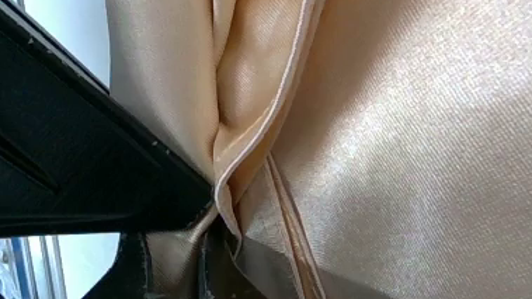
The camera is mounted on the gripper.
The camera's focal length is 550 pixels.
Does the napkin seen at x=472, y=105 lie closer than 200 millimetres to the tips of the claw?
yes
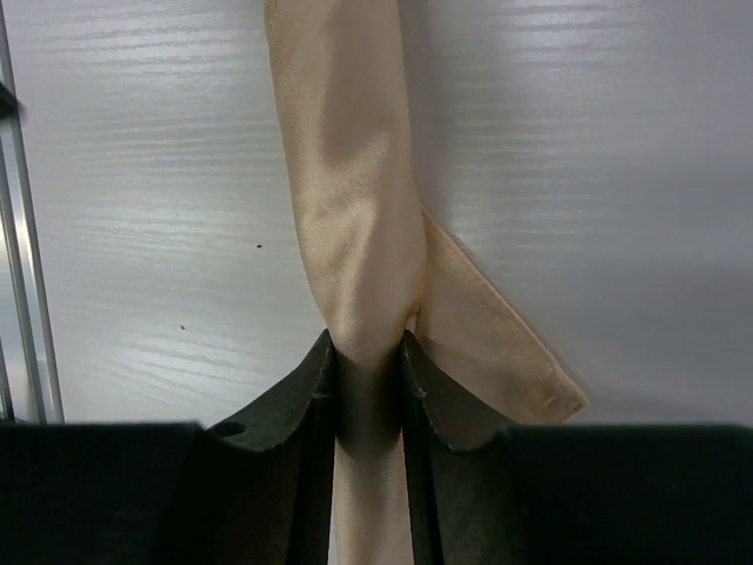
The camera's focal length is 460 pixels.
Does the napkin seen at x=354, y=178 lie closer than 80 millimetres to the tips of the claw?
yes
